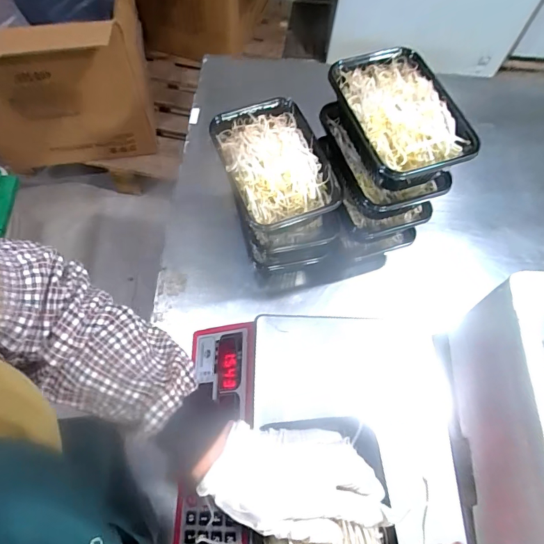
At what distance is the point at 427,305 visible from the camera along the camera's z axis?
2.221 ft

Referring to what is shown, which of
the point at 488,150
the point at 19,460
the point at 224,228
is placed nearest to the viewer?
the point at 19,460

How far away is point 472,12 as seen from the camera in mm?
1744

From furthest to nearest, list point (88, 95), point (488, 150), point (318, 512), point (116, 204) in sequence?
point (116, 204), point (88, 95), point (488, 150), point (318, 512)

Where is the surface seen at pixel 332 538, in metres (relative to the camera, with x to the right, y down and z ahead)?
(0.048, 0.211, 0.329)

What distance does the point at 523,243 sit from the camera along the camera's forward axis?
731mm

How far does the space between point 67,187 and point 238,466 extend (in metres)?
1.610

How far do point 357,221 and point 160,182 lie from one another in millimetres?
1185

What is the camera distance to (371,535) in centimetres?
34.5

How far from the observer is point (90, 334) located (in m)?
0.338

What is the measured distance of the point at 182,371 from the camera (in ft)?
1.147

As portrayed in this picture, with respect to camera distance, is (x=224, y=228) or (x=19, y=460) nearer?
(x=19, y=460)

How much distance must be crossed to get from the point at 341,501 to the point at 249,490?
0.078 m

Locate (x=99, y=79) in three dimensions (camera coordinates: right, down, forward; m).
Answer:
(-0.516, -0.576, 1.242)

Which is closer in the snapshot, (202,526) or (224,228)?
(202,526)

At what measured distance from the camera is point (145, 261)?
5.069ft

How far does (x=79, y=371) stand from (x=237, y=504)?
0.163 m

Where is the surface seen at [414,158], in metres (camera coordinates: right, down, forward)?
(0.159, -0.127, 0.463)

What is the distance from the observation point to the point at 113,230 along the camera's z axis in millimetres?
1563

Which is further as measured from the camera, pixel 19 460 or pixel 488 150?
pixel 488 150

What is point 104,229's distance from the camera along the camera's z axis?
1.565m

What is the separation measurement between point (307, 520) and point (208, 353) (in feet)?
0.855

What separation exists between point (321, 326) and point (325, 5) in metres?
2.319
